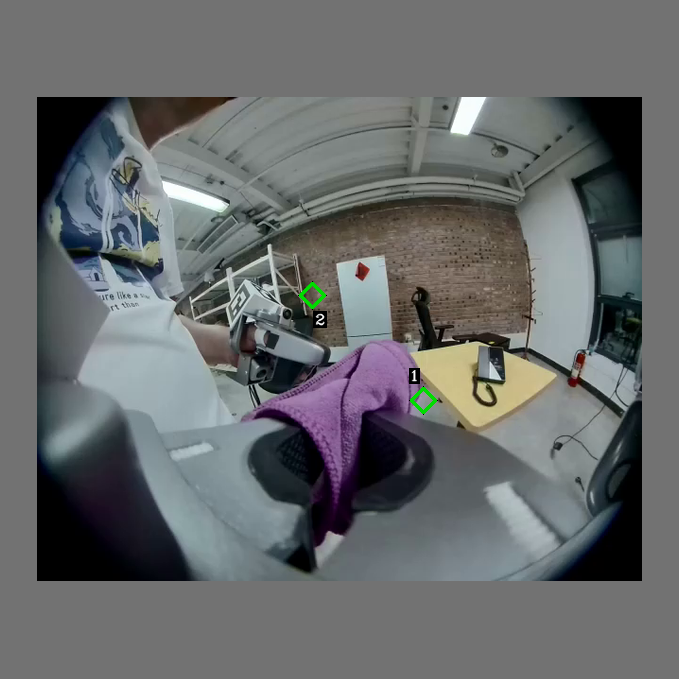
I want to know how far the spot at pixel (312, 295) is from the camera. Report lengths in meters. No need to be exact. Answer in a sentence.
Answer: In camera coordinates, the spot at pixel (312, 295) has a depth of 2.2 m.
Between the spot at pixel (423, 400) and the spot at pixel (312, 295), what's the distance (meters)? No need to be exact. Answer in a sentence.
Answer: From the spot at pixel (423, 400) to the spot at pixel (312, 295) it is 2.0 m.
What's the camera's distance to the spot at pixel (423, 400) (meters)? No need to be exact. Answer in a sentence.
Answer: The z-distance from the camera to the spot at pixel (423, 400) is 1.3 m.
